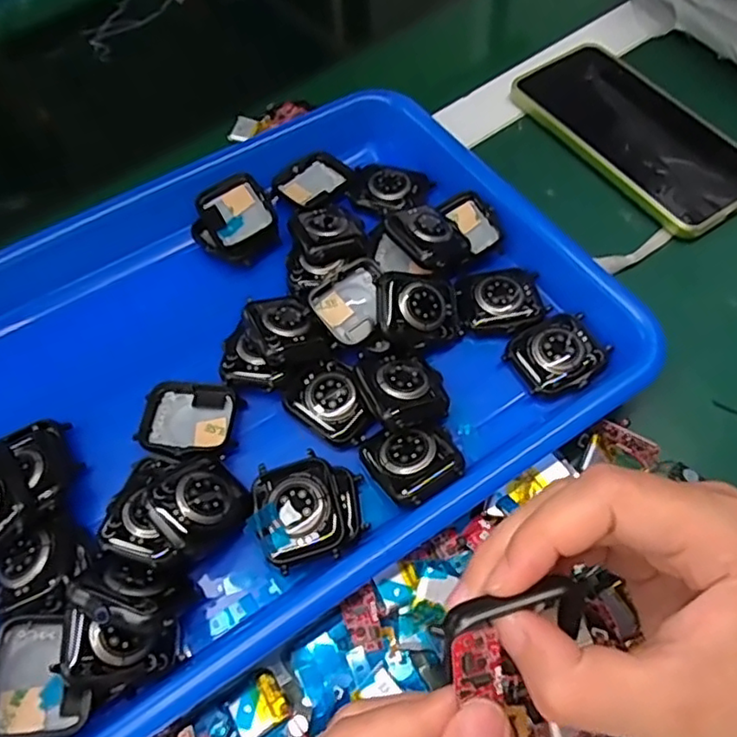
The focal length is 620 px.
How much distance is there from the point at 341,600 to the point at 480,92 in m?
0.344

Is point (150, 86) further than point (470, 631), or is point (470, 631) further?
point (150, 86)

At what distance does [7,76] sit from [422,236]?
0.938 m

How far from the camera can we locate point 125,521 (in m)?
0.251

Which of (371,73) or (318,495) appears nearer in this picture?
(318,495)

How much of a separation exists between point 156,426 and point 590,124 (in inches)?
17.19

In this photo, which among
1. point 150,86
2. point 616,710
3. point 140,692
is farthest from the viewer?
point 150,86

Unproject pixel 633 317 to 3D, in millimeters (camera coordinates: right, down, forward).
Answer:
(126, -24, 294)

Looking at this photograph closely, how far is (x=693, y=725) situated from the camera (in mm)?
158

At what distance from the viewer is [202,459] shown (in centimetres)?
27.1

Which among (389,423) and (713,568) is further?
(389,423)

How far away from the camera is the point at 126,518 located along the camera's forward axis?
0.252 m

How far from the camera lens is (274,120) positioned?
1.376 ft

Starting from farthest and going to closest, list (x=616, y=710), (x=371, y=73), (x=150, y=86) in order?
(x=371, y=73), (x=150, y=86), (x=616, y=710)

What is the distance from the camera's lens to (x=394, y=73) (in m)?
1.910

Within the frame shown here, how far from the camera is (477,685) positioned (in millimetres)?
169

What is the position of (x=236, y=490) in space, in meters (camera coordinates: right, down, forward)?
(-0.057, 0.053, 0.267)

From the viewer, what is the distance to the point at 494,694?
0.169 m

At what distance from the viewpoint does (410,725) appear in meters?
0.167

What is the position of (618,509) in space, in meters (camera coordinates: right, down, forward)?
(0.066, 0.037, 0.163)

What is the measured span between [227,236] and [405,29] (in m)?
1.768

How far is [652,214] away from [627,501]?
0.838 ft
